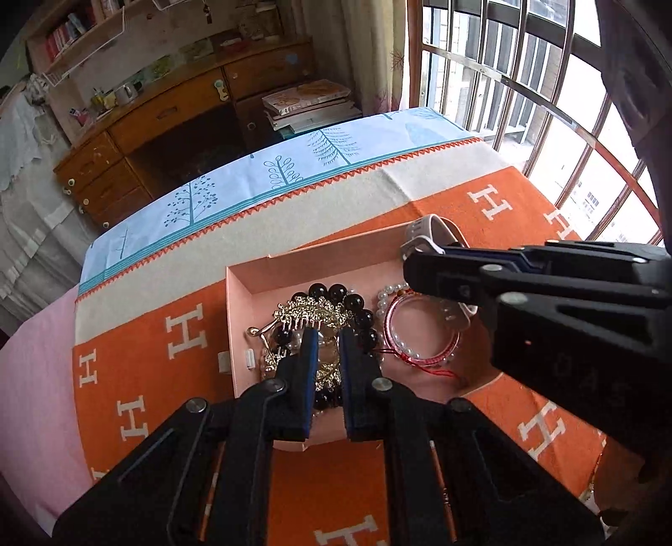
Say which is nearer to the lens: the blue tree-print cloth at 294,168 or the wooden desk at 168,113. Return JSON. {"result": "blue tree-print cloth"}
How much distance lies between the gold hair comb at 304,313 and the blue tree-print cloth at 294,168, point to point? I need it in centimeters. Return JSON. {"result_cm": 20.5}
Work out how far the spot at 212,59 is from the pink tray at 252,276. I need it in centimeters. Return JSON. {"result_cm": 114.1}
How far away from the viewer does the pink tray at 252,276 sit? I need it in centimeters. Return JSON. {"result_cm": 19.6}
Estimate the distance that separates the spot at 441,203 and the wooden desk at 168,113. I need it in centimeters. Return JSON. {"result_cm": 97.5}
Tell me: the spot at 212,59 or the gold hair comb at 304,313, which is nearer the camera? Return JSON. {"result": "gold hair comb at 304,313"}
